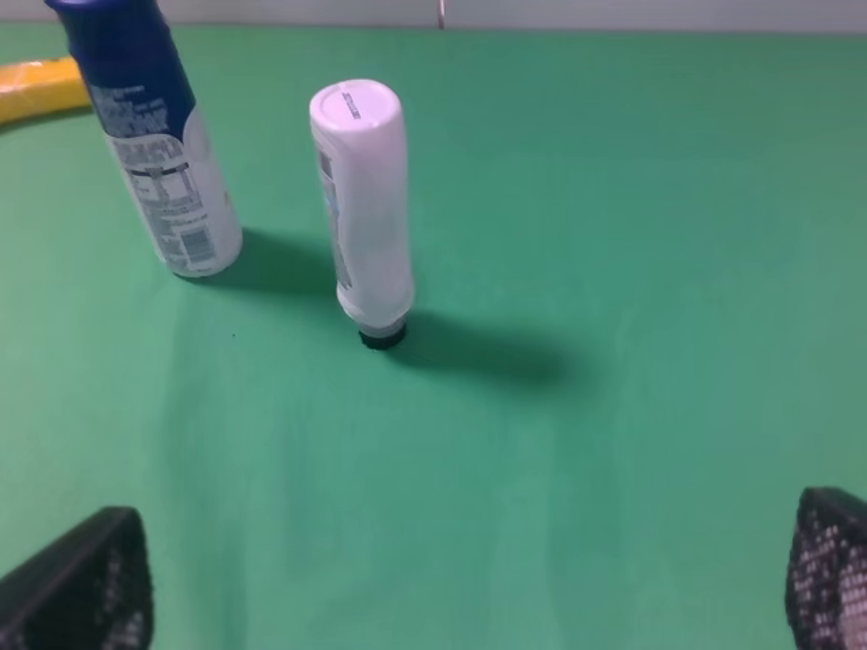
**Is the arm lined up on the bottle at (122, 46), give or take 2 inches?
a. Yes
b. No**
b

